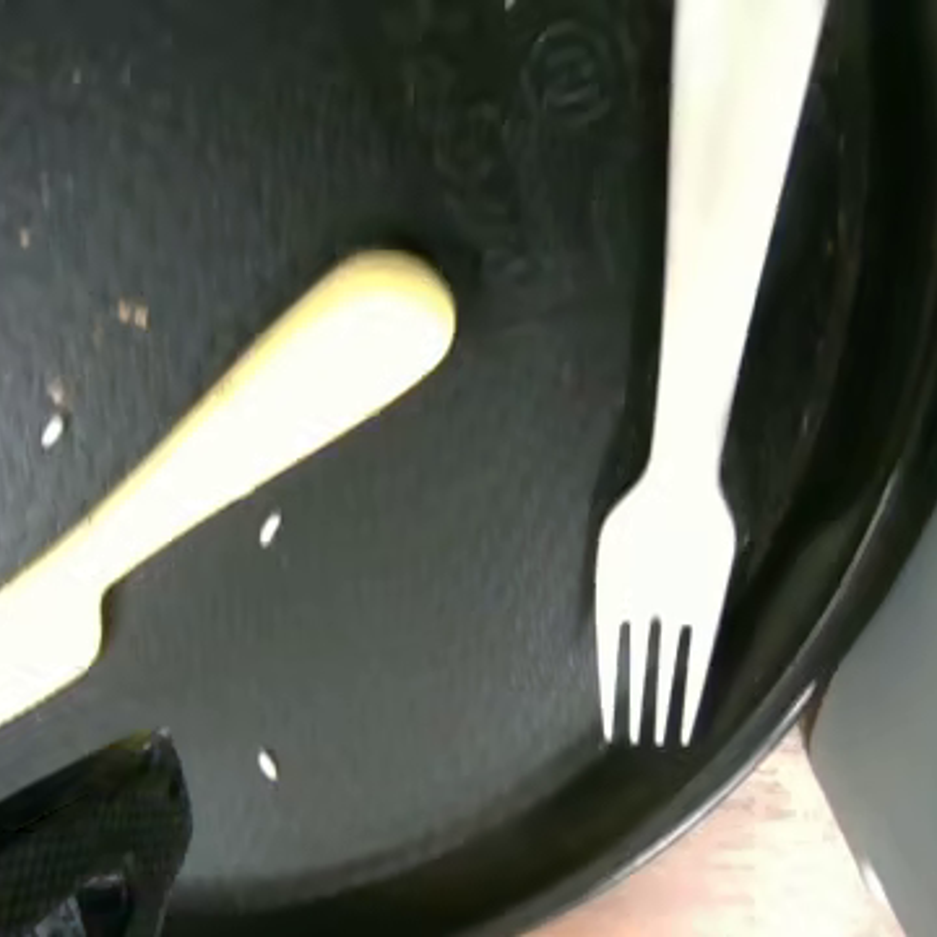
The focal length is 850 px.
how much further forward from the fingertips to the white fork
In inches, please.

The white fork is 2.5 inches ahead.

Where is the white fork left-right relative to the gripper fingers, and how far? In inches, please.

Around 0.9 inches to the right.

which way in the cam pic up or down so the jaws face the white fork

Move up in the image.

